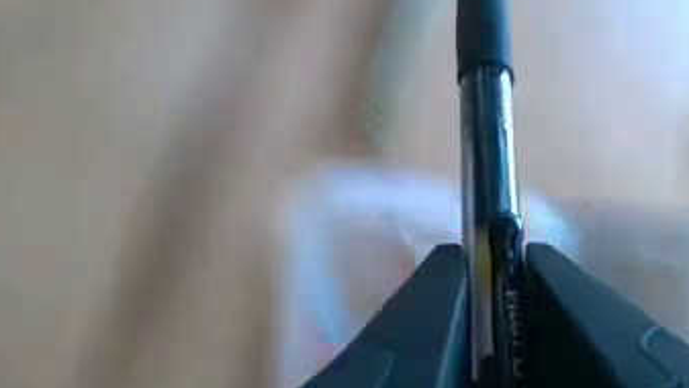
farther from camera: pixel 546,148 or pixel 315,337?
pixel 546,148
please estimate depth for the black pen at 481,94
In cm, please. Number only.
10.3
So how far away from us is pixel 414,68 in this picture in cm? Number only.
30.2
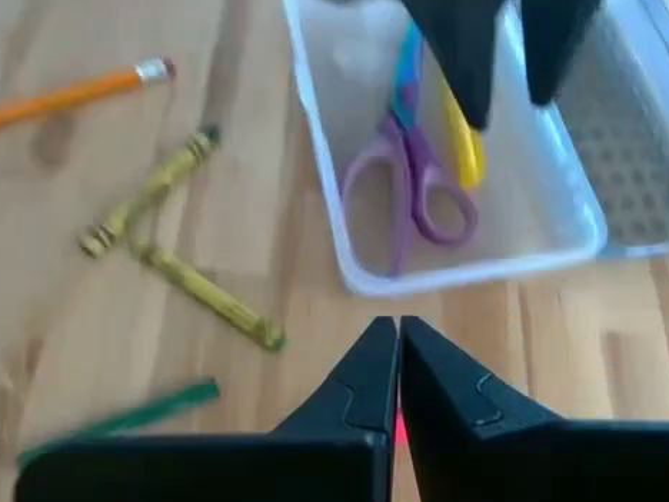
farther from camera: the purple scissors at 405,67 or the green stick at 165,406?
purple scissors
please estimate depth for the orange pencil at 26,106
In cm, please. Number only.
22.7
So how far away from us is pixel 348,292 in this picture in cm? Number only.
22.5
